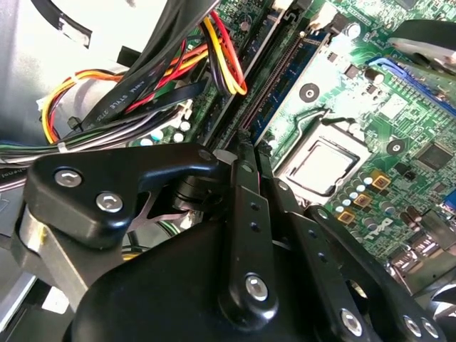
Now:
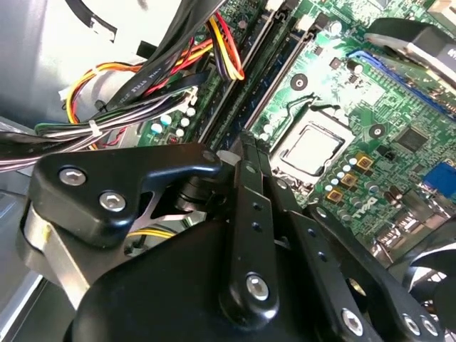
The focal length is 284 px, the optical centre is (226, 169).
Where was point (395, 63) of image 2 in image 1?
[428, 74]
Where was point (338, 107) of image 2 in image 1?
[353, 120]
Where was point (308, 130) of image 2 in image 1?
[319, 146]
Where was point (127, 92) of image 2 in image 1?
[106, 109]
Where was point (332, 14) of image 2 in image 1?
[350, 15]
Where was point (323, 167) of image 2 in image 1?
[334, 186]
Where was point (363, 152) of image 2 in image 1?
[379, 170]
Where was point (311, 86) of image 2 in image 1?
[323, 97]
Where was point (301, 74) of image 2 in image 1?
[312, 84]
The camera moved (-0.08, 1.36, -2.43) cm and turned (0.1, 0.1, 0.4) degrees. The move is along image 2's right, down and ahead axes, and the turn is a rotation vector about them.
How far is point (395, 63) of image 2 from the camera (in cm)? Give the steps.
Match in image 1: (428, 74)
Lens distortion: small
With the camera's turn undone = (428, 74) rotated by (-0.1, -0.1, -0.4) degrees = (426, 73)
Shift in x = 426 - 395 = 31 px
Pixels from centre = 426 - 226 = 200 px
Depth = (focal length · move right - pixels from centre · move ahead) / shift = (284 · (-0.08) - 200 · (-2.43)) / 31 = (-22.72 - (-486)) / 31 = 463.28 / 31 = 14.9 cm
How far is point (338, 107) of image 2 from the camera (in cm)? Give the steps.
Match in image 1: (353, 120)
Lens distortion: small
With the camera's turn undone = (353, 120) rotated by (-0.1, -0.1, -0.4) degrees = (352, 120)
Shift in x = 352 - 338 = 14 px
Pixels from centre = 352 - 226 = 126 px
Depth = (focal length · move right - pixels from centre · move ahead) / shift = (284 · (-0.08) - 126 · (-2.43)) / 14 = (-22.72 - (-306.18)) / 14 = 283.46 / 14 = 20.2 cm
